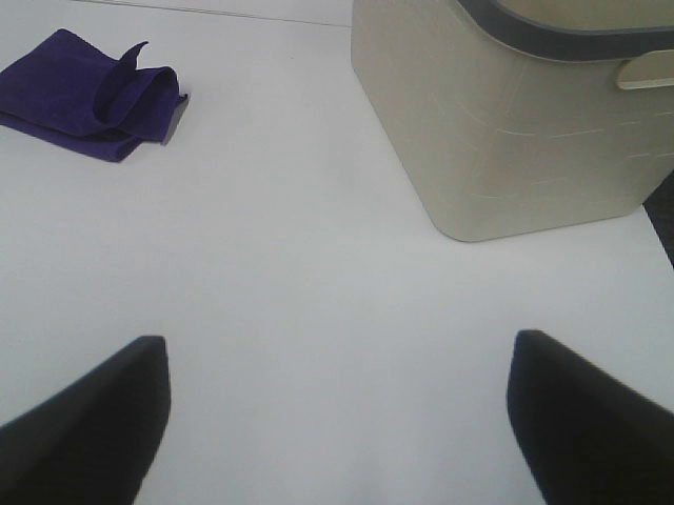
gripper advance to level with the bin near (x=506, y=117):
24cm.
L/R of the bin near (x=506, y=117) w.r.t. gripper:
Right.
